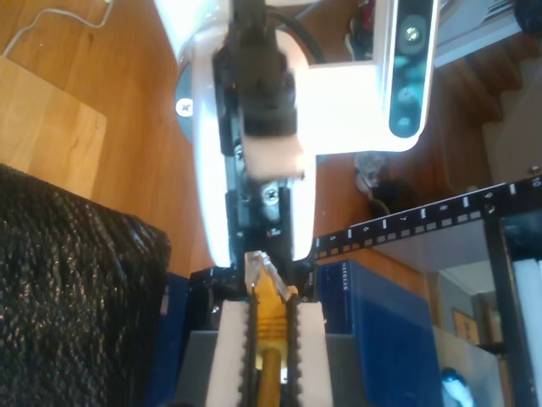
Q: Which one is closer up, the spot at (174, 181) or the spot at (477, 114)?
A: The spot at (174, 181)
Q: Which one is closer up, the spot at (428, 172) or the spot at (99, 359)?
A: The spot at (99, 359)
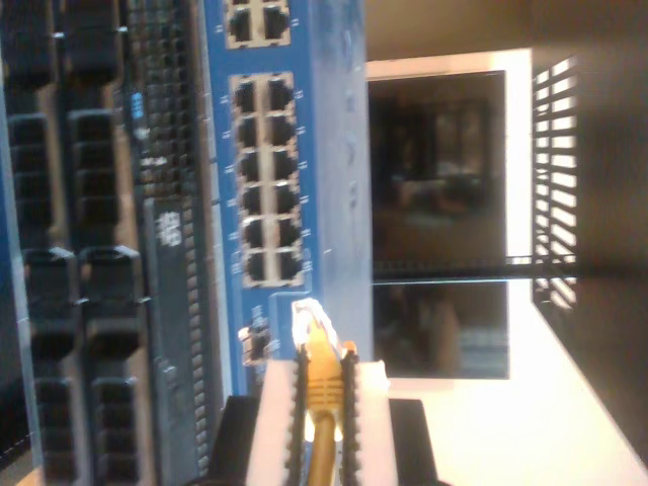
Q: Which one is closer up, the spot at (454, 86) or the spot at (59, 217)?
A: The spot at (59, 217)
Q: Which one is closer up, the spot at (396, 300) or the spot at (43, 410)?
A: The spot at (43, 410)
